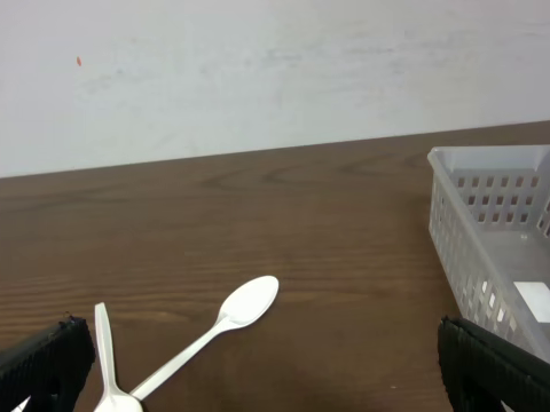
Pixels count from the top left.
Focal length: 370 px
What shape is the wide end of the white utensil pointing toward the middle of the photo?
The wide end is a rounded oval.
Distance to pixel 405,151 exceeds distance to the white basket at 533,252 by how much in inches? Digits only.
9
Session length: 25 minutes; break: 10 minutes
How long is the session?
The session is 25 minutes long.
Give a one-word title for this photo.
Spoons
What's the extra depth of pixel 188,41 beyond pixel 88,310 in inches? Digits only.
7
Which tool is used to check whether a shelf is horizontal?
A spirit level.
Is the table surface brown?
Yes, it is brown.
